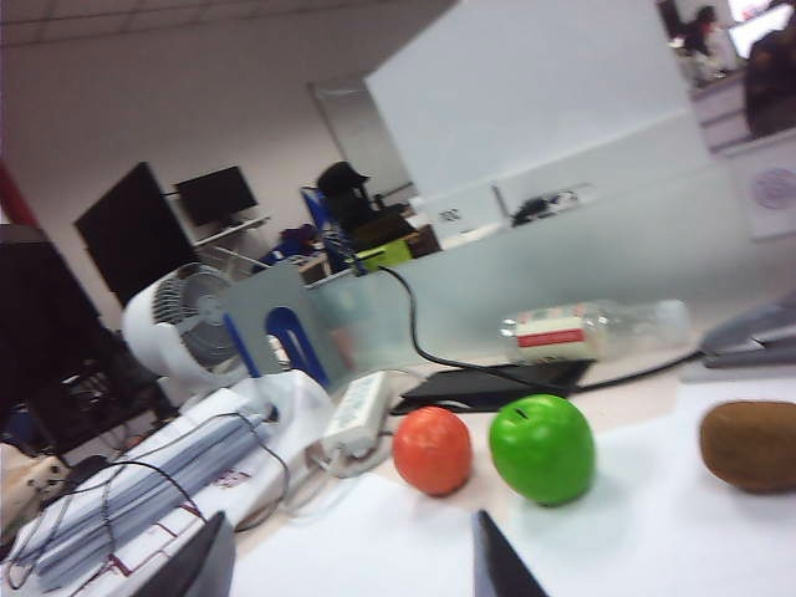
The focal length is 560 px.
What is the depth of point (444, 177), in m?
0.991
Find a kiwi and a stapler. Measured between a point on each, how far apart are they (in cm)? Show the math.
Kiwi: at (748, 438), depth ≈ 34.8 cm
Stapler: at (761, 336), depth ≈ 48.1 cm
Difference across the image ≈ 10.6 cm
Depth difference = 48.1 − 34.8 = 13.3 cm
Total distance = √(difference across the image² + depth difference²) = √(10.6² + 13.3²) = 17.0 cm
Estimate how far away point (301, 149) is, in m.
4.843
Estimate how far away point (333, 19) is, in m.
5.315
